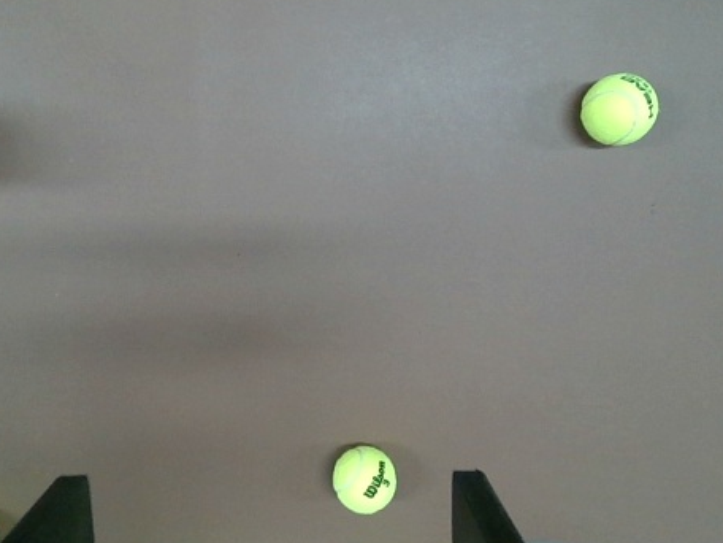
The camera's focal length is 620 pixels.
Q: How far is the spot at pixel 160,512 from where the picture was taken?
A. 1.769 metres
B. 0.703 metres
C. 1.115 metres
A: B.
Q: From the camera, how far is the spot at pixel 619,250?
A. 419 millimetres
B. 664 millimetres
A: B.
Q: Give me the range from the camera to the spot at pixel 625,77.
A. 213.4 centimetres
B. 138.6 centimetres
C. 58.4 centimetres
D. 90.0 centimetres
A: C.
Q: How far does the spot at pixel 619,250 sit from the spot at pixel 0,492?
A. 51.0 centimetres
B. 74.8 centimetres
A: B.
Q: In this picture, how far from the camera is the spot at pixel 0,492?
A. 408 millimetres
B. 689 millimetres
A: B.
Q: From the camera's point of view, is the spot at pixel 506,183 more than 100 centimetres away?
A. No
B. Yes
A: A.
